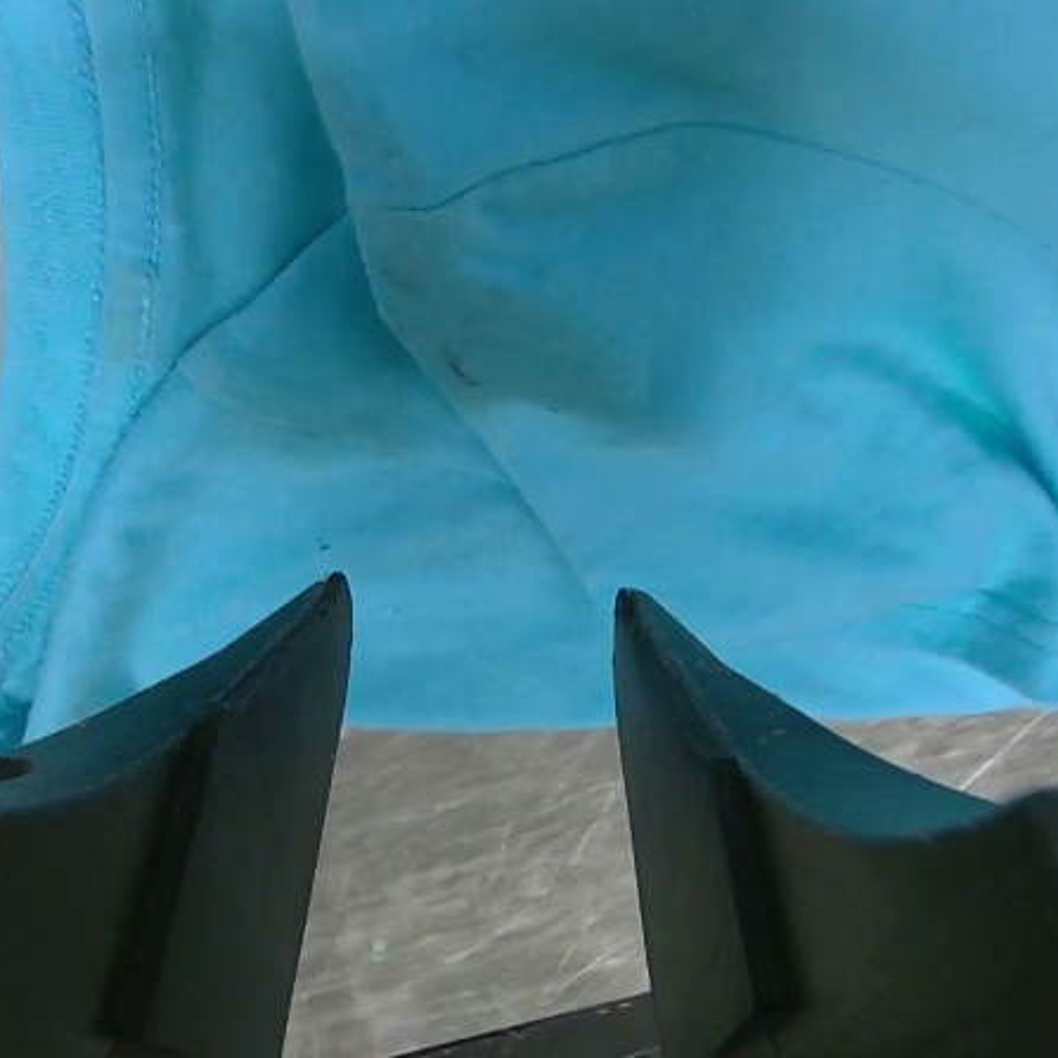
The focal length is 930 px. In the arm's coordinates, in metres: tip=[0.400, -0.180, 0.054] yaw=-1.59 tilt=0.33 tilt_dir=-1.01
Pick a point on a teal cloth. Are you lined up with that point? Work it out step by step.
Teal cloth: at (791, 278)
Going straight down, the gripper lands at: (436, 473)
Error right in the image ≈ 0.062 m
Error up in the image ≈ 0.036 m
Image right, in the arm's axes = (cos(yaw), sin(yaw)) = (cos(-1.59), sin(-1.59)) = (-0.019, -1.000)
Image up, in the arm's axes = (-sin(yaw), cos(yaw)) = (1.000, -0.019)
Move = error right × image right + error up × image up = 0.062 × (-0.019, -1.000) + 0.036 × (1.000, -0.019) = (0.035, -0.063) m
New position = tip + move = (0.400, -0.180) + (0.035, -0.063) = (0.435, -0.243) m
Distance to move = √(0.035² + (-0.063)²) = 0.072 m
Lined up (within 0.02 m)? 0.072 ≥ 0.02, so no
